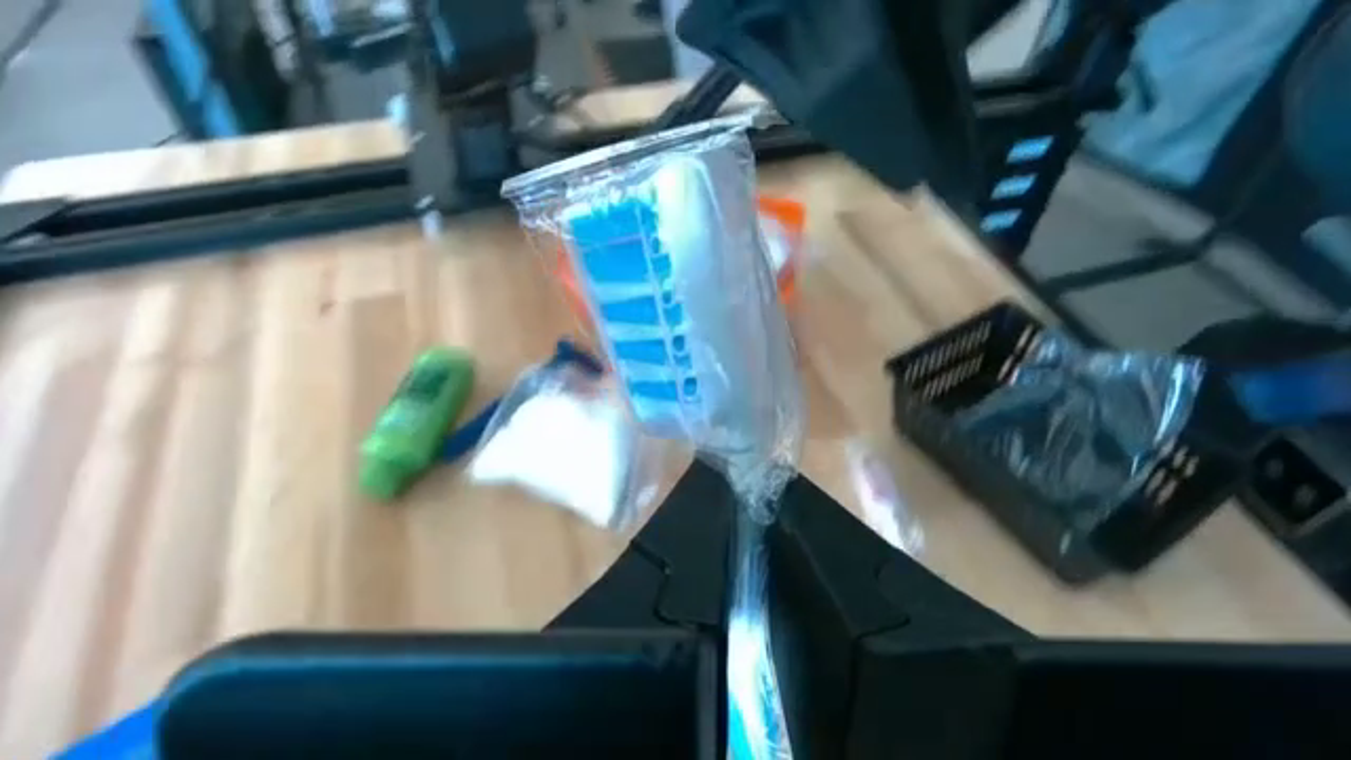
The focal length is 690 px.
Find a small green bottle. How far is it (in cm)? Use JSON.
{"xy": [402, 446], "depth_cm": 37.5}
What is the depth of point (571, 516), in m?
0.376
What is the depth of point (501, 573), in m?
0.351
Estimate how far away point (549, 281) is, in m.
0.511
